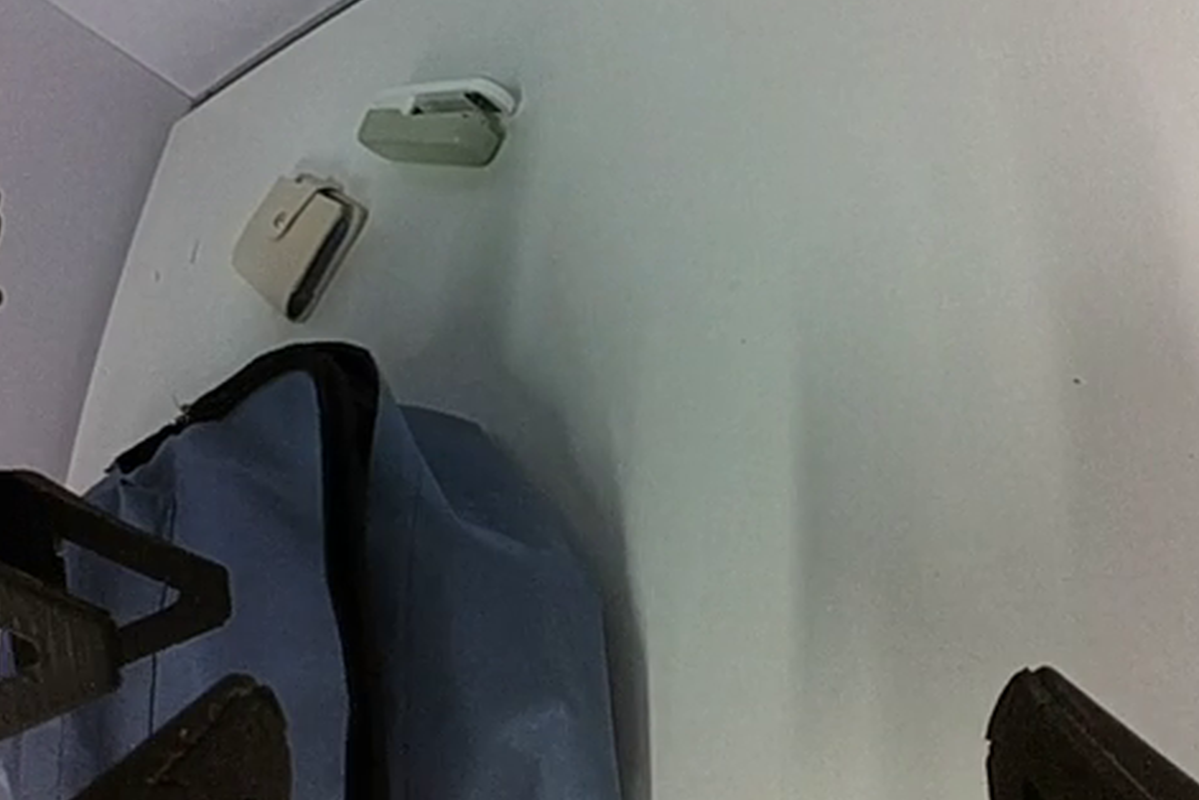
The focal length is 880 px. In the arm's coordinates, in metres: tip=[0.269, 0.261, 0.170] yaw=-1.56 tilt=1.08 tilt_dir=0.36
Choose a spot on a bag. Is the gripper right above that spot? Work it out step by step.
Bag: at (474, 696)
Spot straight below the gripper: (977, 714)
Error right in the image ≈ -0.113 m
Error up in the image ≈ 0.009 m
Image right, in the arm's axes = (cos(yaw), sin(yaw)) = (cos(-1.56), sin(-1.56)) = (0.011, -1.000)
Image up, in the arm's axes = (-sin(yaw), cos(yaw)) = (1.000, 0.011)
Move = error right × image right + error up × image up = -0.113 × (0.011, -1.000) + 0.009 × (1.000, 0.011) = (0.008, 0.113) m
Target = tip + move = (0.269, 0.261) + (0.008, 0.113) = (0.277, 0.374) m
Length of the move = √(0.008² + 0.113²) = 0.113 m
Lined up (within 0.02 m)? 0.113 ≥ 0.02, so no
